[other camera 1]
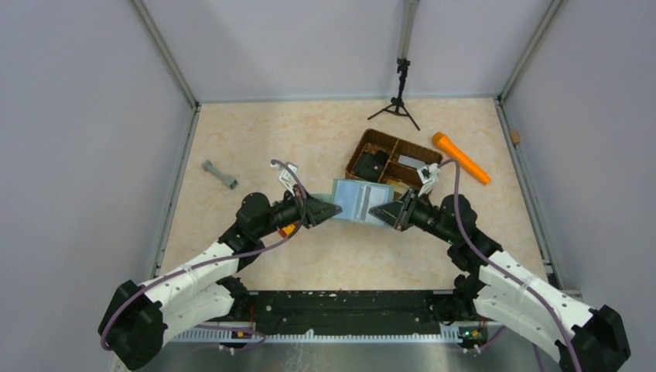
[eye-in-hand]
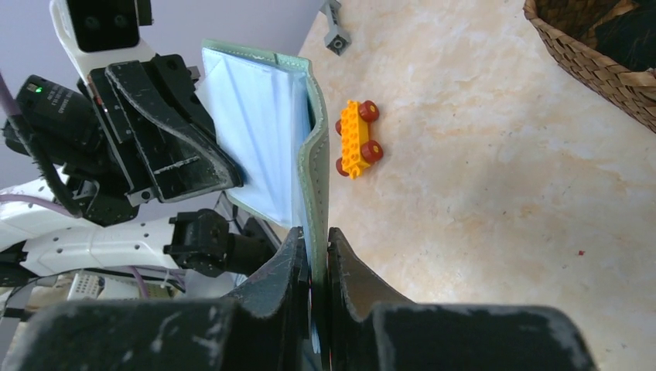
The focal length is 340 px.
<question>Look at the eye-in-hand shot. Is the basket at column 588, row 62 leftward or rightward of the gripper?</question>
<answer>Should be right.</answer>
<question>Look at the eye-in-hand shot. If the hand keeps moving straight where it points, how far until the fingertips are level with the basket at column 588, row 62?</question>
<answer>4 in forward.</answer>
